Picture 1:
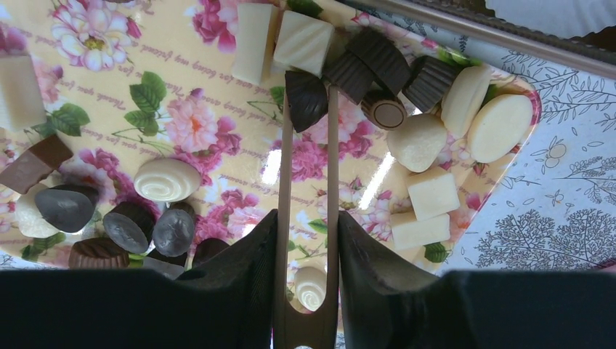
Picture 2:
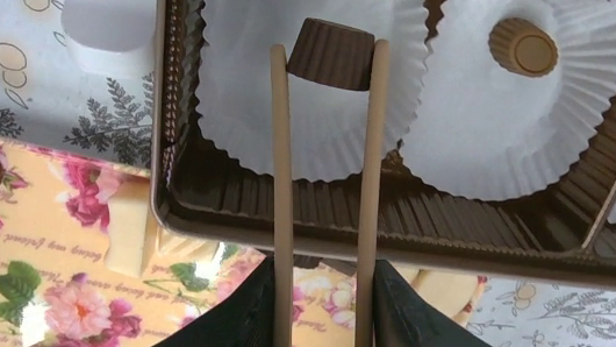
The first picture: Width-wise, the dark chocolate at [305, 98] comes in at 19mm.
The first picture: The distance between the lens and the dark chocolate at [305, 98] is 148mm.
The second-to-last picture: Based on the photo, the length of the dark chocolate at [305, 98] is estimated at 27mm.
